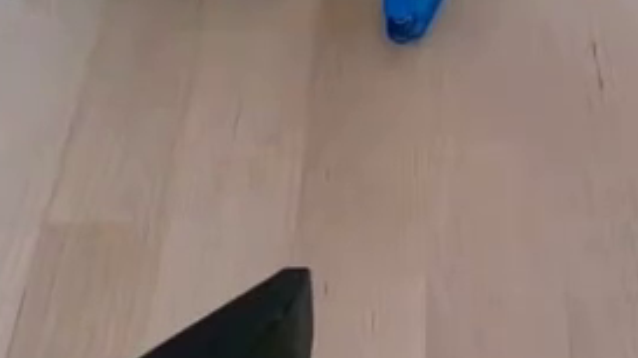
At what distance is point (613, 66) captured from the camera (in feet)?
0.94

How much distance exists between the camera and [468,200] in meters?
0.27

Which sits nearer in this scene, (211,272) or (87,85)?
(211,272)

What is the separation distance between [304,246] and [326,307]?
0.080ft

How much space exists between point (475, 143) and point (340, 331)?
0.281 ft

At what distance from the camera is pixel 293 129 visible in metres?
0.30

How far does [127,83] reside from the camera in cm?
32.3

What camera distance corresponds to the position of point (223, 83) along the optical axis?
0.32 m

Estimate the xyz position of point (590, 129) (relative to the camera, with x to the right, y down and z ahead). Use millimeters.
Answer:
(102, -18, 274)

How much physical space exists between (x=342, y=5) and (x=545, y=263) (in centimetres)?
14.2

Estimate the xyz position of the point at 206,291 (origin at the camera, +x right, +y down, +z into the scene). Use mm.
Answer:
(-37, 39, 270)

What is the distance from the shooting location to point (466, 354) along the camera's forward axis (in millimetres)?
242

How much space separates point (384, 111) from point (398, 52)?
0.03 meters

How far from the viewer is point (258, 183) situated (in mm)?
288

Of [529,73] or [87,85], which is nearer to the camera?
[529,73]

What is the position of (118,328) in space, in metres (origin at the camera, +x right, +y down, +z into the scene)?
(-0.067, 0.051, 0.270)

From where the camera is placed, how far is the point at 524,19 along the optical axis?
0.998ft

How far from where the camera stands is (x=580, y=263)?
0.819 ft

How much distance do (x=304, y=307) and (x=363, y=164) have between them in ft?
0.61

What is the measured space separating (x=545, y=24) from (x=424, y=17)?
0.166ft
